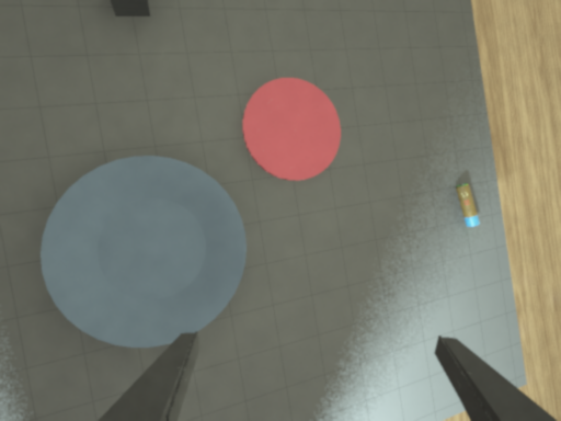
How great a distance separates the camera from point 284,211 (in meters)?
0.33

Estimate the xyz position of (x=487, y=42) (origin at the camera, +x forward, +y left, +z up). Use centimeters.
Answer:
(125.4, -80.4, 65.5)

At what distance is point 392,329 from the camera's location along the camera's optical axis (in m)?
0.36

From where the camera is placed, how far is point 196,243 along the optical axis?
0.979 feet

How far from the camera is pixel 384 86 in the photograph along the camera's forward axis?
14.32 inches

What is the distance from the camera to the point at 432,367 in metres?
0.37

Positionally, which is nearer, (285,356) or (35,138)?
(35,138)

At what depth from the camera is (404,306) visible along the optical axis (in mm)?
365

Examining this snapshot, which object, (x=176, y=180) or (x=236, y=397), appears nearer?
(x=176, y=180)

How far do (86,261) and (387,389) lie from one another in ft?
1.09

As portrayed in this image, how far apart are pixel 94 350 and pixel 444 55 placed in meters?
0.48

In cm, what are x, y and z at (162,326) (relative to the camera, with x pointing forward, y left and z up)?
(27.8, 10.2, -10.0)

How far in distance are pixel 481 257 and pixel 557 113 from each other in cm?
140.3

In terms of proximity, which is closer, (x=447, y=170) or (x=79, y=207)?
(x=79, y=207)

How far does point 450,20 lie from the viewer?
392 mm

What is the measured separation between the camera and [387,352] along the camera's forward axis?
35.7cm

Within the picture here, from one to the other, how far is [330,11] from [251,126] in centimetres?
15.9

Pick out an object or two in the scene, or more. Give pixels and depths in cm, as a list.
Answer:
- coaster (292, 128): 32.7 cm
- plate (142, 251): 28.5 cm
- battery (467, 204): 37.8 cm
